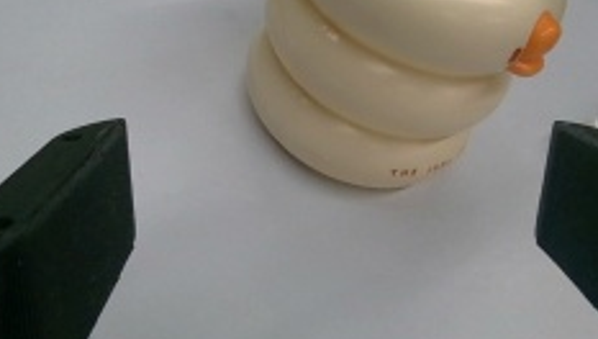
In this photo, of the cream ringed holder at (399, 44) and the spot at pixel (268, 168), the one closer to the camera is the cream ringed holder at (399, 44).
Relative to the camera, the spot at pixel (26, 50) sits at a depth of 9 inches.
The spot at pixel (88, 75) lies at roughly 9 inches from the camera.
The real-world distance between the spot at pixel (83, 229) and the cream ringed holder at (399, 44) is approximately 5 inches.
